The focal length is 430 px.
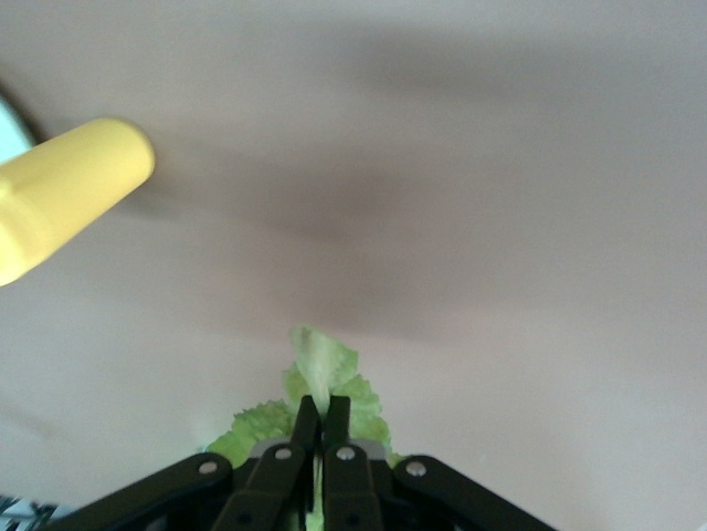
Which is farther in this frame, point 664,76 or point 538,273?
point 538,273

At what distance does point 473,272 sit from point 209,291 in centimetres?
28.0

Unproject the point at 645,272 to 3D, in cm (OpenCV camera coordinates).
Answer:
(27.5, 0.5, 40.2)

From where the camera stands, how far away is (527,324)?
450 millimetres

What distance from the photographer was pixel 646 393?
490 mm

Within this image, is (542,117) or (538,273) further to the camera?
(538,273)

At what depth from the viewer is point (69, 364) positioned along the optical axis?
559 mm

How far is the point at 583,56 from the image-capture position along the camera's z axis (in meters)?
0.308

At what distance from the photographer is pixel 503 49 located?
0.310 metres

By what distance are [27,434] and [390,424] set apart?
0.571 metres

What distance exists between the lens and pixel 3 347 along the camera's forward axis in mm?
553

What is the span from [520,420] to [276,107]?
464 millimetres

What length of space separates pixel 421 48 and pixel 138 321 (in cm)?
42.4

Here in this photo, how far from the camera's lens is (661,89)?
315 millimetres

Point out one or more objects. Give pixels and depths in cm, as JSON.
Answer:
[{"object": "leaf", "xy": [319, 360], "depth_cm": 15.3}]

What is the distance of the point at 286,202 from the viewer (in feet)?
1.299

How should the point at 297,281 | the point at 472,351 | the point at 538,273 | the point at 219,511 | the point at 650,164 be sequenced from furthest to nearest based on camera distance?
the point at 472,351, the point at 297,281, the point at 538,273, the point at 650,164, the point at 219,511

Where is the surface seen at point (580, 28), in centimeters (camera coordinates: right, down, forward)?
(15.8, -16.8, 29.8)
